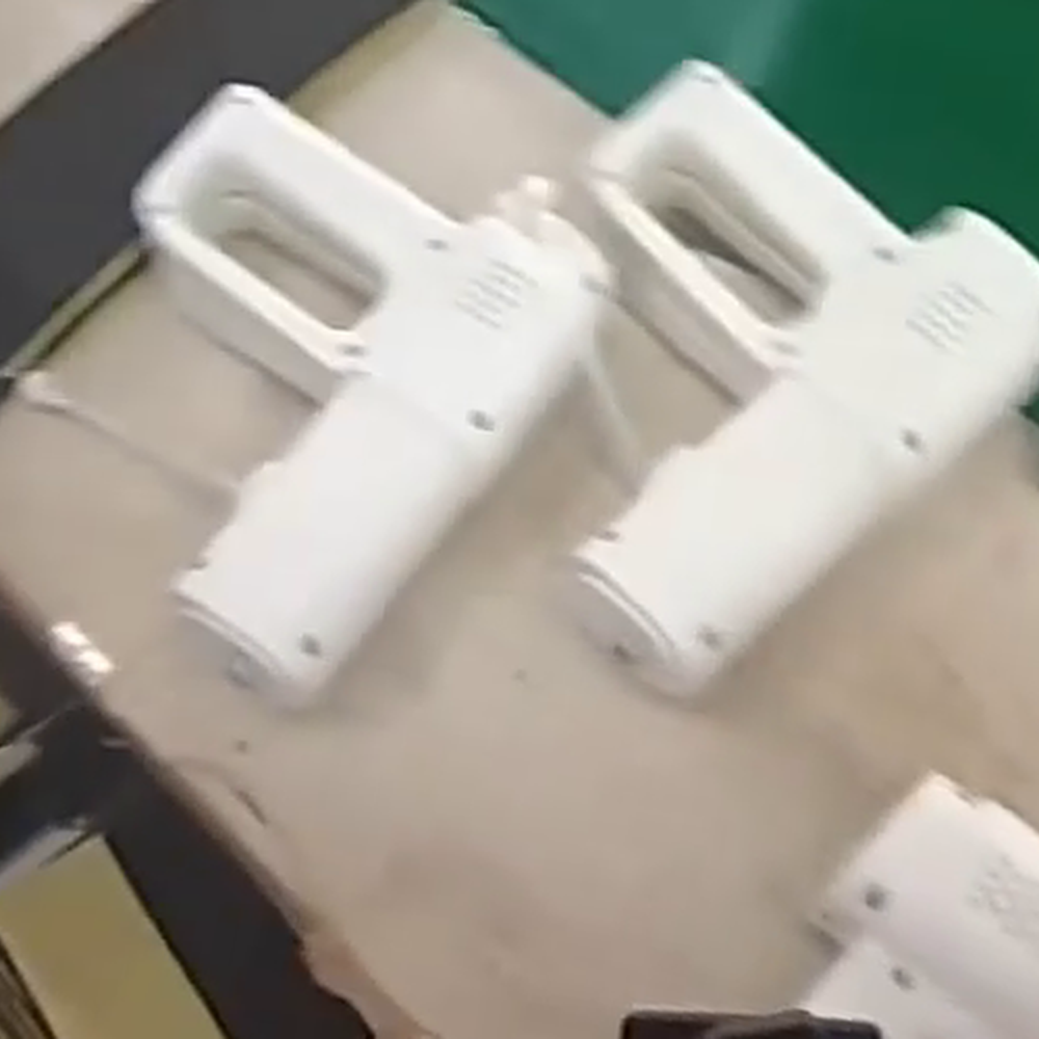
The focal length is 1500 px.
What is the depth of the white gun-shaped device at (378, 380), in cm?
58.5
